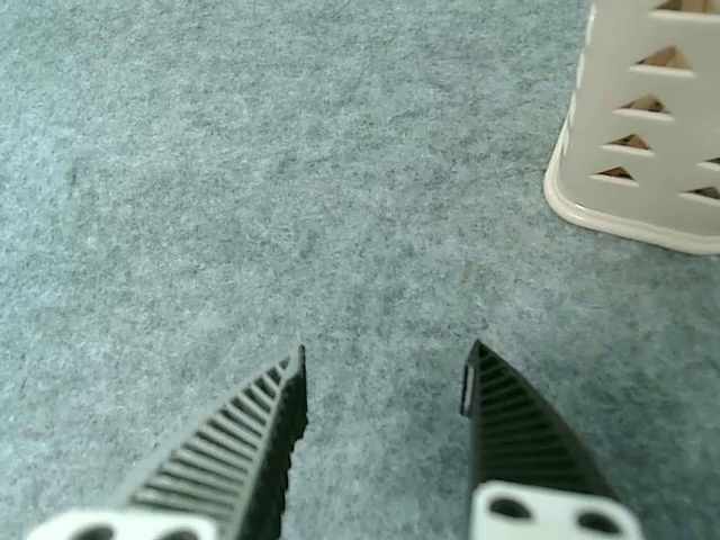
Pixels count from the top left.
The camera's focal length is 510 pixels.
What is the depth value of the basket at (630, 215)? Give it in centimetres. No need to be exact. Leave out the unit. 15
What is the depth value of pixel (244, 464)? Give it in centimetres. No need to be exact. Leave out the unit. 9
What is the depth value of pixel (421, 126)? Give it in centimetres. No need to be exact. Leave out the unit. 19
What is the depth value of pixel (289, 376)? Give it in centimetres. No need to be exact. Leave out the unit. 11
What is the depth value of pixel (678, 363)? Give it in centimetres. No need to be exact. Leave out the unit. 14
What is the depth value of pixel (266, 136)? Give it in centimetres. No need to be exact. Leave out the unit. 20
